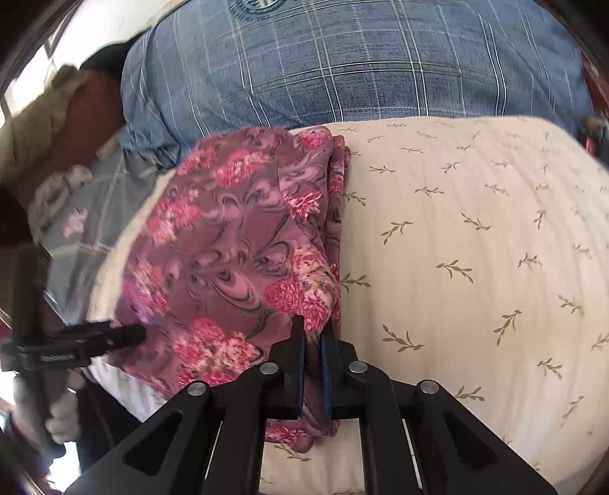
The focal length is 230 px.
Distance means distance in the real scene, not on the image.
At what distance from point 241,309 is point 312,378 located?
0.057 meters

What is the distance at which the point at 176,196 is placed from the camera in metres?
0.192

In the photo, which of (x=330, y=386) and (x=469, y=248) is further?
(x=469, y=248)

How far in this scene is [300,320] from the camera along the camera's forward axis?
10.7 centimetres

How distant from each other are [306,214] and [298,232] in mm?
14

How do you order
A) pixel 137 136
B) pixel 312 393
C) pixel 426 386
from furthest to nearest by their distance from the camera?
pixel 137 136 > pixel 312 393 > pixel 426 386

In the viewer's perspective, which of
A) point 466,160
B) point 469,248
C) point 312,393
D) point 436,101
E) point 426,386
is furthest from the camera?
point 436,101

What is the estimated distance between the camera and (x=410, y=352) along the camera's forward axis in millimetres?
106

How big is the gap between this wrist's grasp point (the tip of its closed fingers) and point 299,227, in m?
0.057

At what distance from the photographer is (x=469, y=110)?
0.841 ft

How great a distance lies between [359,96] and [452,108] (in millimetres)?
159

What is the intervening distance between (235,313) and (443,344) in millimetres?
115

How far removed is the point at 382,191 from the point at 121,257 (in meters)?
0.372

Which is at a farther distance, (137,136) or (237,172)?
(137,136)

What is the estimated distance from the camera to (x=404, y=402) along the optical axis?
2.42 inches

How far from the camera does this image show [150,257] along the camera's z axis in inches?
6.48

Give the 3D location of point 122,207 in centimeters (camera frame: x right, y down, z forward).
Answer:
(-37.4, -10.5, 35.1)

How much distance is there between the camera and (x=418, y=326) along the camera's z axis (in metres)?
0.112

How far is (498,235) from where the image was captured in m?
0.121

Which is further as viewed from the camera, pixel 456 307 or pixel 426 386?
pixel 456 307

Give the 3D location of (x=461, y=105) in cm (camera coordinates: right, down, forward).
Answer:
(24.9, -25.0, 25.7)

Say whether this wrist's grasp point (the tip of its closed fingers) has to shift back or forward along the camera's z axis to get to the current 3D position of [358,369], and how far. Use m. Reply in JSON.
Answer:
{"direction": "back", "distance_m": 0.054}

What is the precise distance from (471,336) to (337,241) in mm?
101

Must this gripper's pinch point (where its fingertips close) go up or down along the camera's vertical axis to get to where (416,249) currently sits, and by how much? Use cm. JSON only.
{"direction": "up", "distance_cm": 4.3}

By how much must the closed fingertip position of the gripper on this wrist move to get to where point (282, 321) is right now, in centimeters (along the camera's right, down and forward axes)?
(-1.4, -0.5, -1.5)

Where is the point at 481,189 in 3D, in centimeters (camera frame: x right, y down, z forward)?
(14.1, -5.7, 14.6)

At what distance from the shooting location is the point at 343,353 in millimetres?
86
